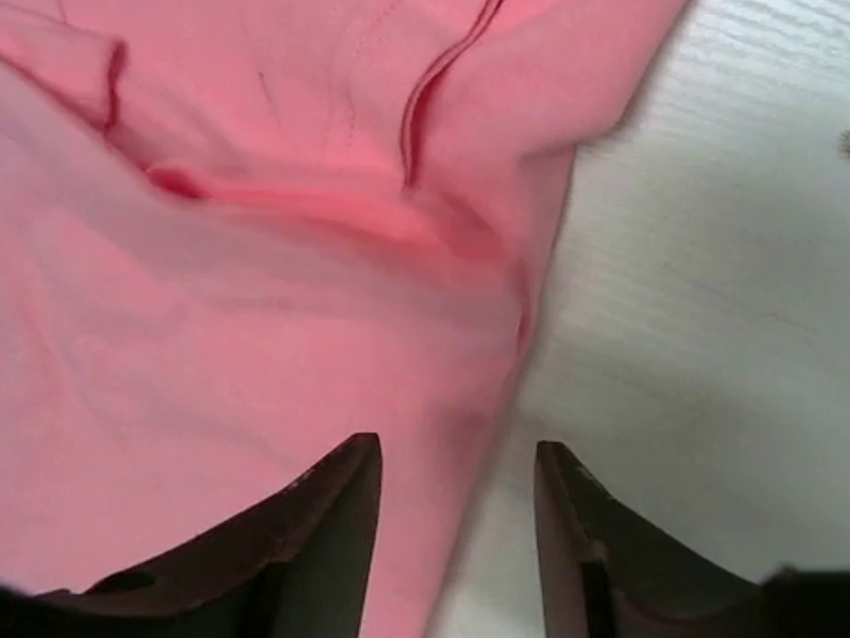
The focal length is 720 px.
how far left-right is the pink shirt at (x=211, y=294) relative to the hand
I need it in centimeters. left: 7.8
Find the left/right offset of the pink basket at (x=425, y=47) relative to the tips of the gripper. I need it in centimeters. no pink basket in this image
